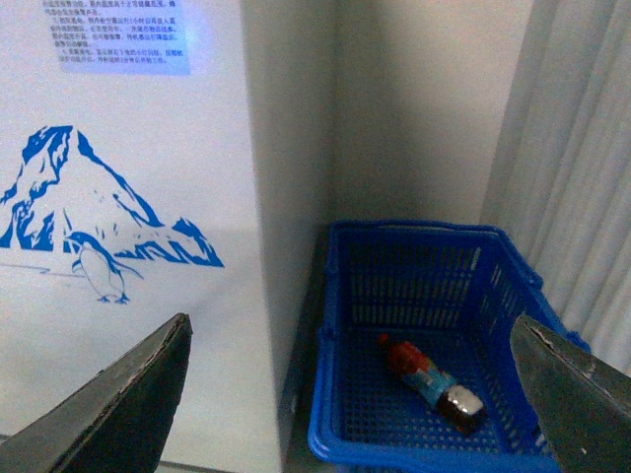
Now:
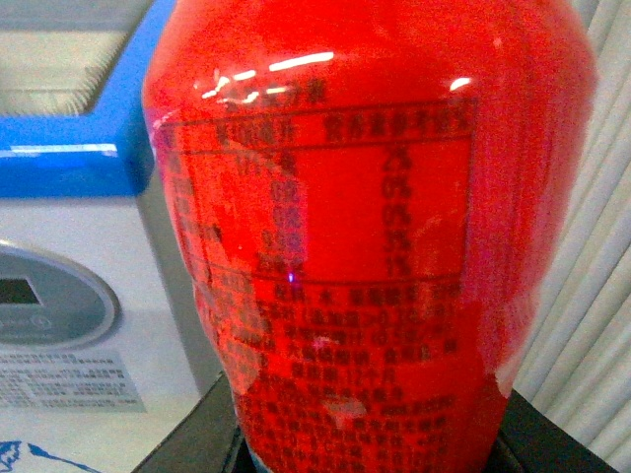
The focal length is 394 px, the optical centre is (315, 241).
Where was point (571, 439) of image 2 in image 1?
on the gripper
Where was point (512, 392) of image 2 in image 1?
on the gripper
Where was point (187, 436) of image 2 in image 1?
on the gripper
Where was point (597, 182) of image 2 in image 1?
out of view
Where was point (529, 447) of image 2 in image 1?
on the gripper
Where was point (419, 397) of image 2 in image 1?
moved
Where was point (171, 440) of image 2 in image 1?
on the gripper
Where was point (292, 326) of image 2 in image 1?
moved
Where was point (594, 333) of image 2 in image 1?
out of view
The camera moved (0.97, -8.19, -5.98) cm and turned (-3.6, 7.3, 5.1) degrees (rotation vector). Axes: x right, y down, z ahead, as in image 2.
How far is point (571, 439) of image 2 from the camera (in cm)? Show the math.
In image 1: it moves with the camera, so can't triangulate
Depth ~ 6.4 cm
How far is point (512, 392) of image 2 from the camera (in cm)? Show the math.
In image 1: it moves with the camera, so can't triangulate
Depth ~ 7.4 cm
